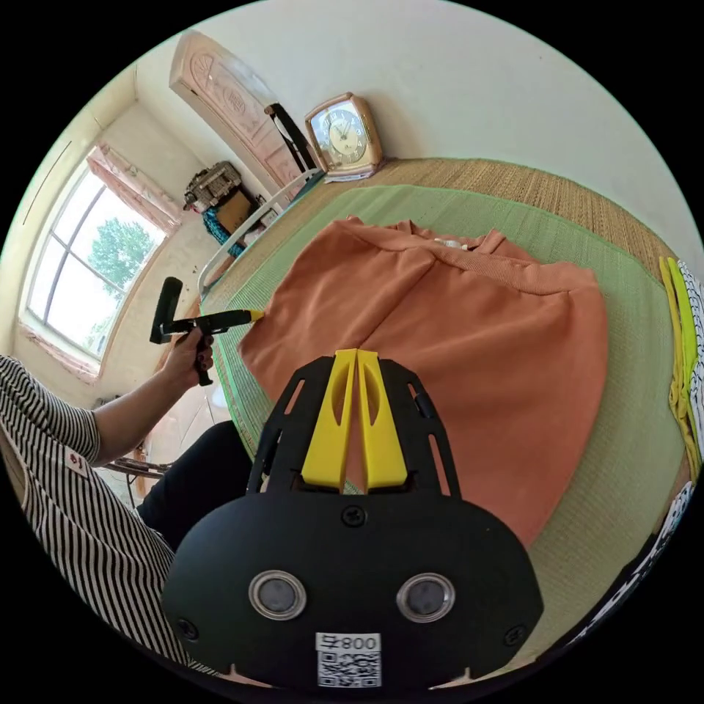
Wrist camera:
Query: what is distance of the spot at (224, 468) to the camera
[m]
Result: ~0.285 meters
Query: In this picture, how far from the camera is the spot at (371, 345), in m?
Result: ~0.280 meters
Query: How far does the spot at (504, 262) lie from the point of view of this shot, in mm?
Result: ~246 millimeters
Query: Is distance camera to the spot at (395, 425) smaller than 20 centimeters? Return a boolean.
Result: true
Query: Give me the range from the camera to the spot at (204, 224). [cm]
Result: ~184.8 centimeters
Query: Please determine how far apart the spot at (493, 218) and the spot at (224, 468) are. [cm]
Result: ~70.0 centimeters
